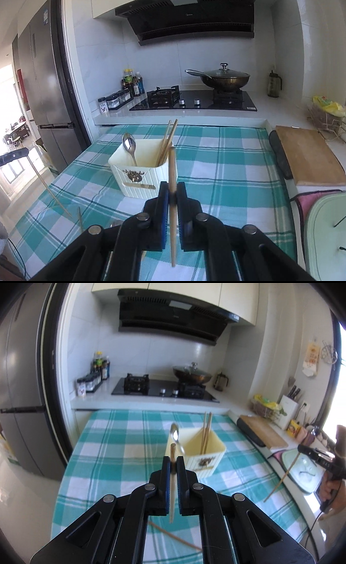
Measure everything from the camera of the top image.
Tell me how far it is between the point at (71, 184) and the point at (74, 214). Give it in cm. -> 15.6 cm or so.
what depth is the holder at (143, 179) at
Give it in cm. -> About 36.9 cm from the camera.
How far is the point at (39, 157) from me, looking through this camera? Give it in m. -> About 2.488 m.
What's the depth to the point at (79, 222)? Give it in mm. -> The depth is 347 mm.
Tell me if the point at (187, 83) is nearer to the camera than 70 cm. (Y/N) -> N
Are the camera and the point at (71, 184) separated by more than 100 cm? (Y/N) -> N
